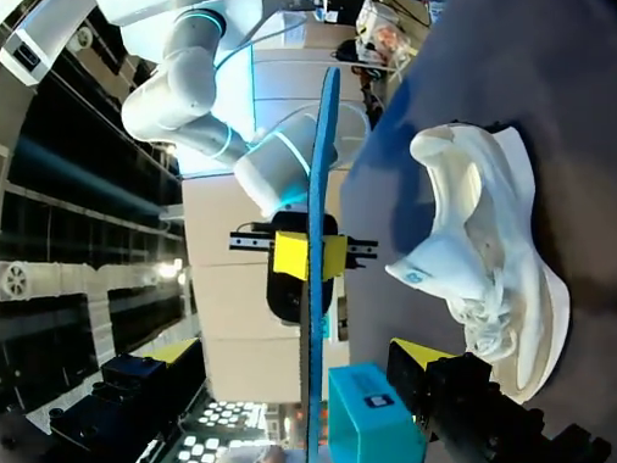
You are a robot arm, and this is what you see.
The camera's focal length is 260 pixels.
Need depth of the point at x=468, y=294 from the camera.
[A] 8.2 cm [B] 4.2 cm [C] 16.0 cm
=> C
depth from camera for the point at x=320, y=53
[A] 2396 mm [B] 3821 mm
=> A
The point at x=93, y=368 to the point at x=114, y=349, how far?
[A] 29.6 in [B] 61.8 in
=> A
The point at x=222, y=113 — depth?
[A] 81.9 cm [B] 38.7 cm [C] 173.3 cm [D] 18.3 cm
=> C
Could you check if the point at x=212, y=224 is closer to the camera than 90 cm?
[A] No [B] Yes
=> A
